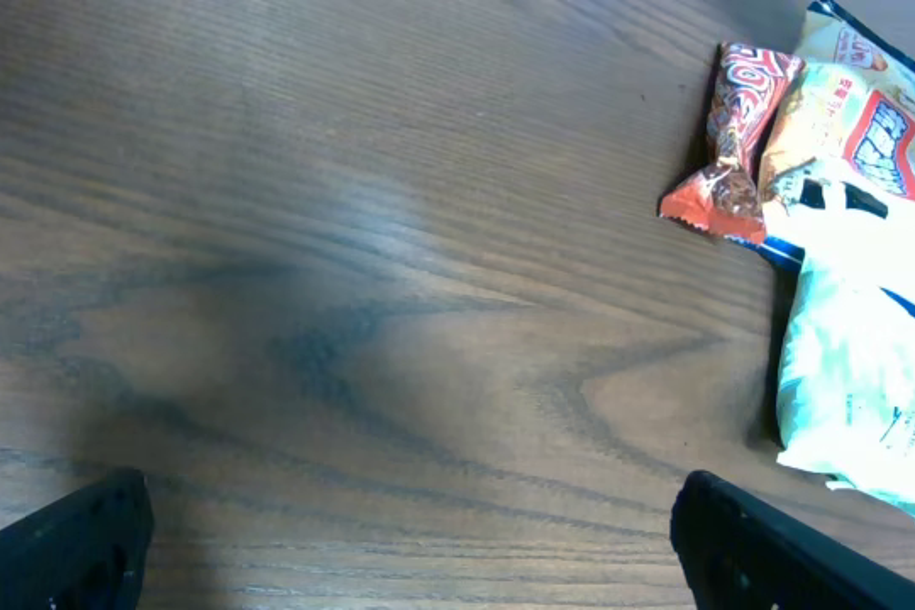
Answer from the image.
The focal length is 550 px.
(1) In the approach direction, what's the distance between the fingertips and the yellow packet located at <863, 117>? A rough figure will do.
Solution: 11 in
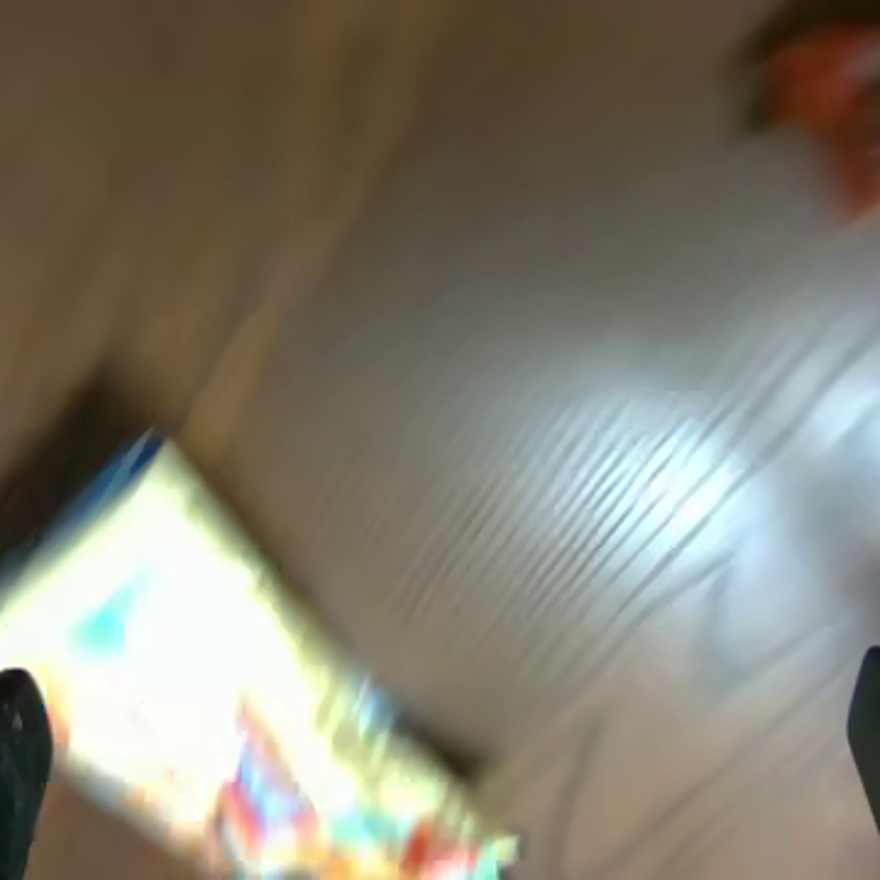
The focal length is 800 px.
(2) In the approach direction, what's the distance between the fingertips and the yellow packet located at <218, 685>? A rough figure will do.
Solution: 6 in
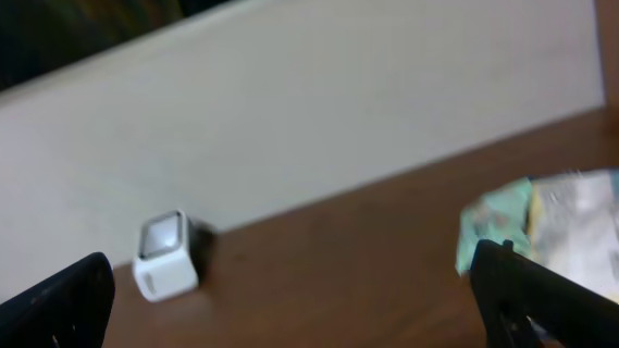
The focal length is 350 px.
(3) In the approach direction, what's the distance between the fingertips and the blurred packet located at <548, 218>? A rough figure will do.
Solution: 9 in
